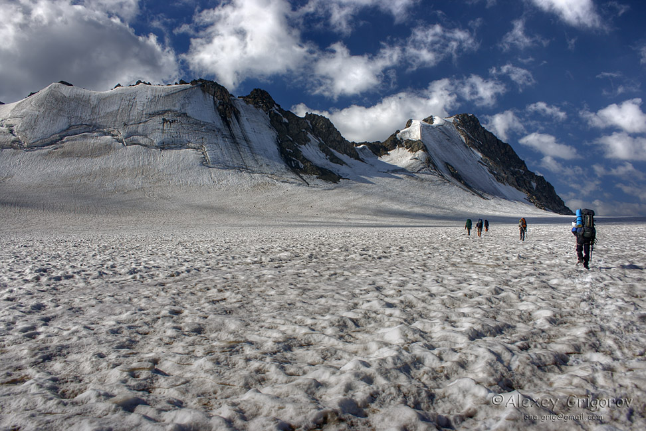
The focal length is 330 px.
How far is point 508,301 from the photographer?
5.83 meters

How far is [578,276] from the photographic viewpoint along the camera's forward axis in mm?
7758

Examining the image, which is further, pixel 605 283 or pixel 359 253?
pixel 359 253

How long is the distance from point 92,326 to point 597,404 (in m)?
6.03

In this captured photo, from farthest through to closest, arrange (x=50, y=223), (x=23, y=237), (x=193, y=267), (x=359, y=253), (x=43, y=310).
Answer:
1. (x=50, y=223)
2. (x=23, y=237)
3. (x=359, y=253)
4. (x=193, y=267)
5. (x=43, y=310)

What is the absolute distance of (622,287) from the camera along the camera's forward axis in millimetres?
6582

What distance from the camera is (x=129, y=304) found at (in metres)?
6.01

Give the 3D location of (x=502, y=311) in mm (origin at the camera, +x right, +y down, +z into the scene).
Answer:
(2868, 1532, 5312)

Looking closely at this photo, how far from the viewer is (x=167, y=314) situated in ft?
17.7

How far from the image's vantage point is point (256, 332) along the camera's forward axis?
4602 mm

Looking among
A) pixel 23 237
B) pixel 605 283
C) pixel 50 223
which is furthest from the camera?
pixel 50 223

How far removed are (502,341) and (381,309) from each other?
6.16 feet

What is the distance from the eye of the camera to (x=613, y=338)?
411 centimetres

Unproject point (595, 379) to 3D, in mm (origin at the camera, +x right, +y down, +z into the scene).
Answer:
(2627, 1577, 3207)

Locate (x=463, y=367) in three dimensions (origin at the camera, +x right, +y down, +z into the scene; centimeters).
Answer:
(149, 161, 353)

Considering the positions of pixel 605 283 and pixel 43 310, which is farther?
pixel 605 283

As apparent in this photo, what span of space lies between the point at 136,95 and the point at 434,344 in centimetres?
8895

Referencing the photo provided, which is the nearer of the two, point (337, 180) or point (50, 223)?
point (50, 223)

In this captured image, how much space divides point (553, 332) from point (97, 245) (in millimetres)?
19474

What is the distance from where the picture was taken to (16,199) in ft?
151

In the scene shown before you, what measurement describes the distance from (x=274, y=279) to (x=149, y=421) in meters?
5.57

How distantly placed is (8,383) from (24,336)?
1.46 metres

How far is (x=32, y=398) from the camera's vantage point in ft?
9.50
